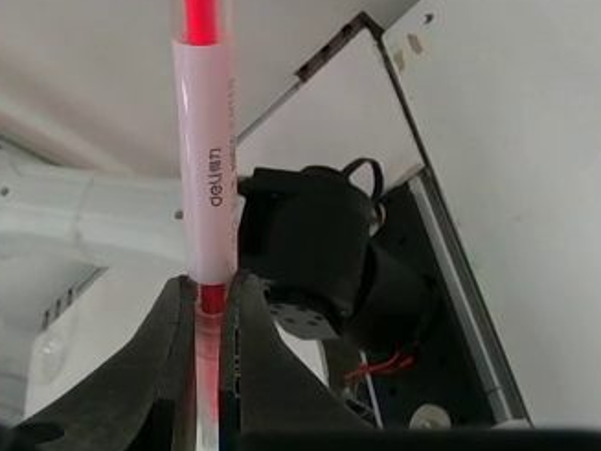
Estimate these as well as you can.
Input: camera to the surface at [74, 247] distance pls
Answer in inches. Round it.
Output: 17
Input: Is it more than 30 in from the camera to the surface at [482, 269]?
Output: no
Input: Which one is closer to the lens, the surface at [346, 300] or the surface at [61, 348], in this image?
Output: surface at [346, 300]
Input: distance from the surface at [177, 380] to the surface at [311, 70] in inches? Round it.
Output: 26
Input: Estimate the distance between the camera and the surface at [177, 380]. Answer in inches. Round it.
Output: 4
Input: Does the surface at [311, 70] or the surface at [506, 19] sit farther from the camera?
Output: surface at [311, 70]
